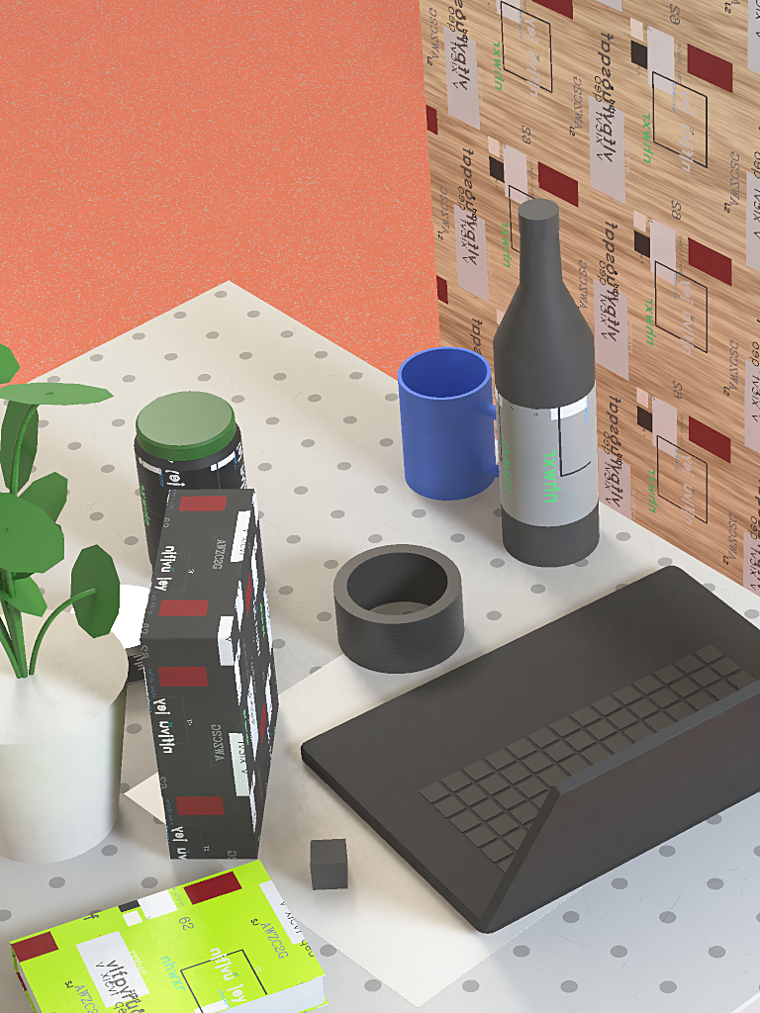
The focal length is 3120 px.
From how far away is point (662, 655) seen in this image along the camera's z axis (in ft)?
7.555

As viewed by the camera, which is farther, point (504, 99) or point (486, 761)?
point (504, 99)

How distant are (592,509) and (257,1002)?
549 millimetres

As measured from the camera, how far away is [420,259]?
416.2 cm

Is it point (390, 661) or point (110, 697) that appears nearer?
point (110, 697)

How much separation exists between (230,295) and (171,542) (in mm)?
652

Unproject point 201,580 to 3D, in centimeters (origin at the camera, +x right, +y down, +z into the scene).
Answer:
(-12.1, 5.0, 210.4)

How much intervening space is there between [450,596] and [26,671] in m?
0.347

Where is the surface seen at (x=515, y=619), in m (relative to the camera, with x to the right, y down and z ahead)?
(0.103, 0.086, 2.367)

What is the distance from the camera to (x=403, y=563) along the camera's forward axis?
2.370 meters

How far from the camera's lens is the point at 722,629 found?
2.322m

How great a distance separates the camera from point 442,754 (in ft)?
7.316

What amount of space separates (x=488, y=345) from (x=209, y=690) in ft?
3.118

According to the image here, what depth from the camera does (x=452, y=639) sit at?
2.330 m

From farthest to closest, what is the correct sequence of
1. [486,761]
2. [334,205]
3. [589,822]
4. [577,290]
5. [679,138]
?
[334,205], [577,290], [679,138], [486,761], [589,822]

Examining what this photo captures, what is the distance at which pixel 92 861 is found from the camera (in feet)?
7.157

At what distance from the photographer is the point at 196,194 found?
4.335 m

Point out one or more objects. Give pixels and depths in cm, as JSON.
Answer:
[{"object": "mug", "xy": [447, 422], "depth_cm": 244.7}]
